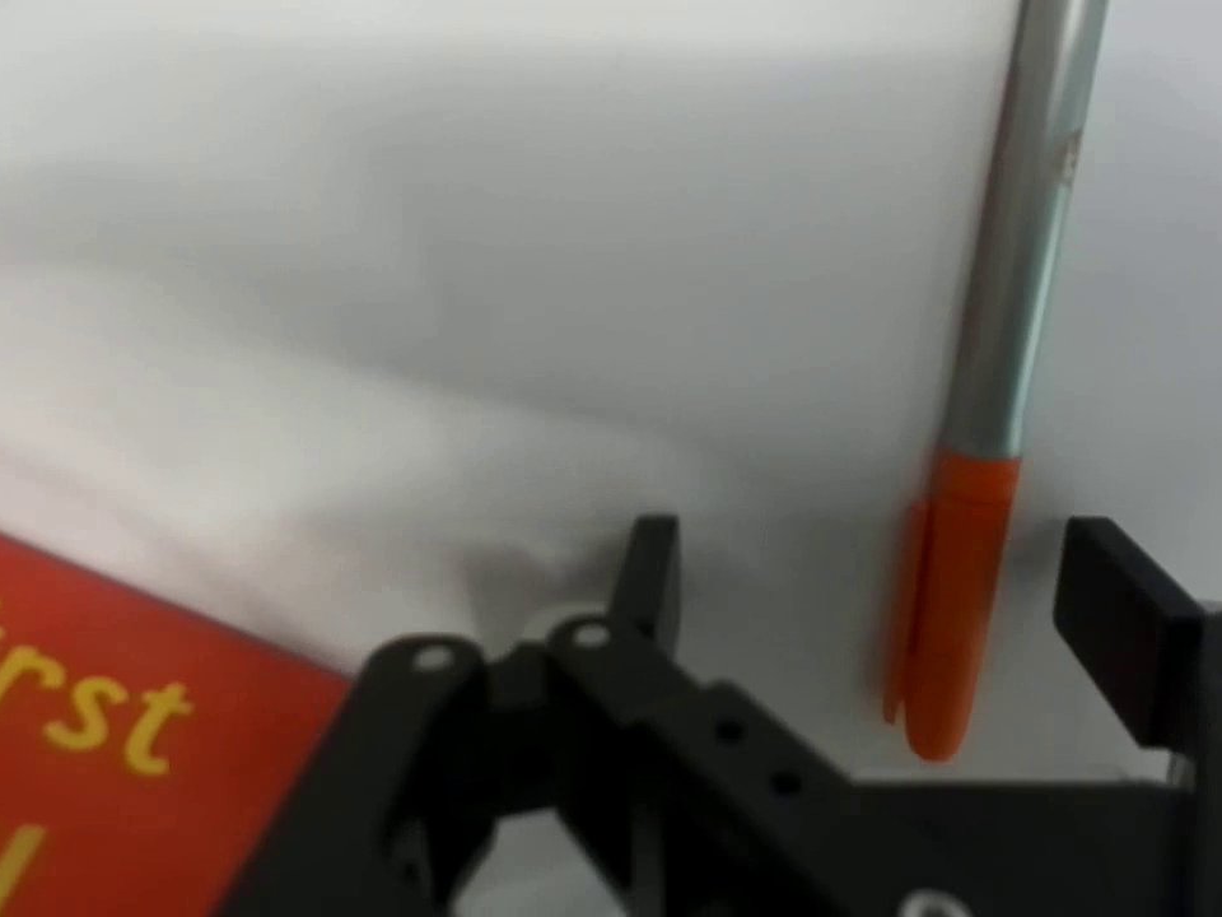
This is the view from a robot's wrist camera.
How broad is the orange cap, in metres? Number only.
0.016
the depth at the orange cap, in metres? Number only.
0.158
